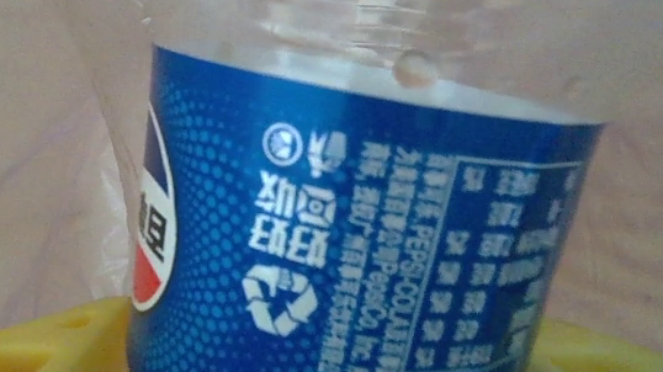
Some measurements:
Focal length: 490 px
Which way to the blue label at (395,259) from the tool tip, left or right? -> Right
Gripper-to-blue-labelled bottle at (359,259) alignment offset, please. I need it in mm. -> Right: 6 millimeters / up: 36 millimeters
